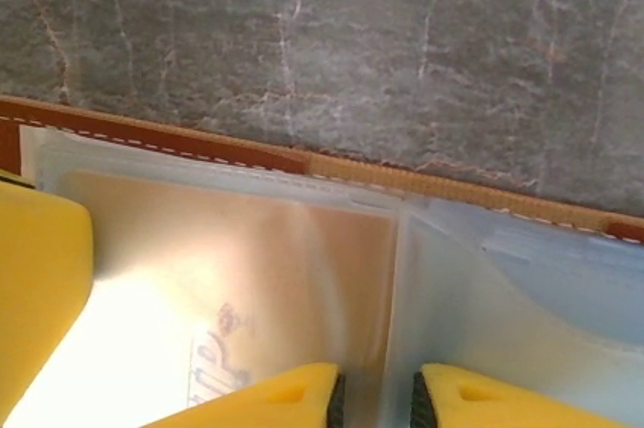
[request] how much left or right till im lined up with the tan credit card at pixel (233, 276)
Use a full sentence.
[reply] The side-to-side move that centers the gripper on the tan credit card at pixel (233, 276) is 2.4 centimetres to the left.
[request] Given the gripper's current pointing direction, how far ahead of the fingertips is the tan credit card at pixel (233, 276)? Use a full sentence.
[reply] The approach depth from the fingertips to the tan credit card at pixel (233, 276) is about 0.8 centimetres.
